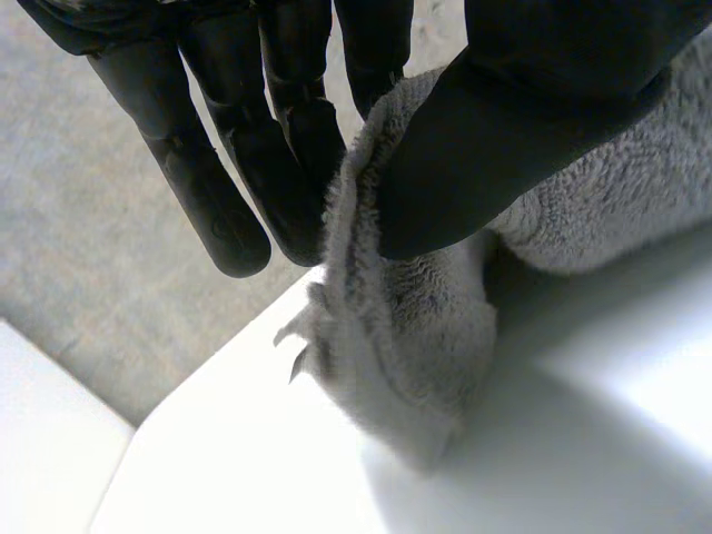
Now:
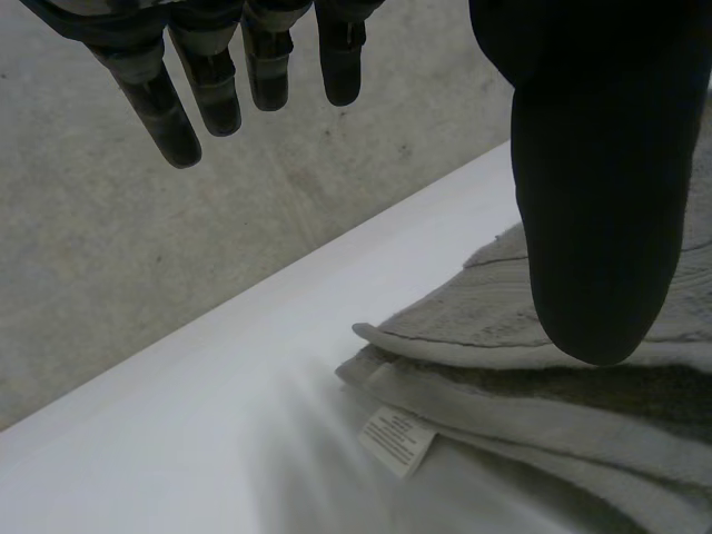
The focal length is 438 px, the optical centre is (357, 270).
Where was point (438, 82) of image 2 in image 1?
out of view
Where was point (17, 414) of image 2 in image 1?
[162, 391]
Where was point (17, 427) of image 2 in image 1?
[166, 402]
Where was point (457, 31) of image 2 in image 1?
out of view
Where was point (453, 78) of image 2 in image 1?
out of view
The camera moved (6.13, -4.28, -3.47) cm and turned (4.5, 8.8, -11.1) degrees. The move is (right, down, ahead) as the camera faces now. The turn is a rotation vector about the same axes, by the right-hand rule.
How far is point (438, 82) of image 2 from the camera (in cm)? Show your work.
Match in image 1: out of view, so can't triangulate
Depth by eye ≈ 72.6 cm
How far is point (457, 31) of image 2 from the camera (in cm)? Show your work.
Match in image 1: out of view, so can't triangulate
Depth by eye ≈ 72.4 cm
